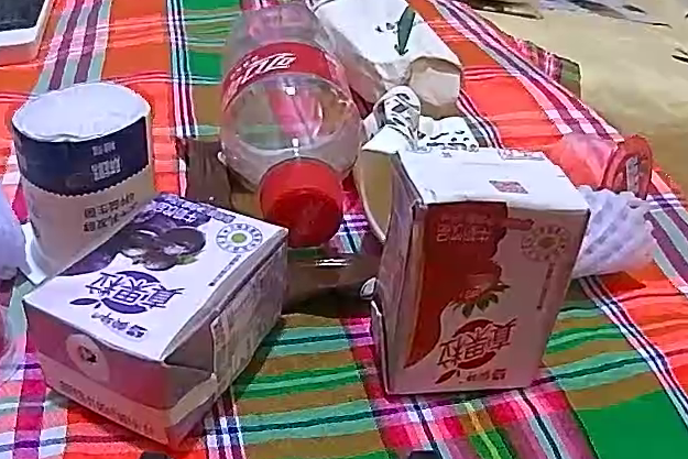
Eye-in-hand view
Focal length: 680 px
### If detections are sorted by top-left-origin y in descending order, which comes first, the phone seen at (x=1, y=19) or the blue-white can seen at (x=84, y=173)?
the blue-white can

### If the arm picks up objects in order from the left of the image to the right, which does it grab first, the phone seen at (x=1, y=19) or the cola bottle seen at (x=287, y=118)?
the phone

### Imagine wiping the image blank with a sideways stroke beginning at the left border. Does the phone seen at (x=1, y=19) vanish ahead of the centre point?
yes

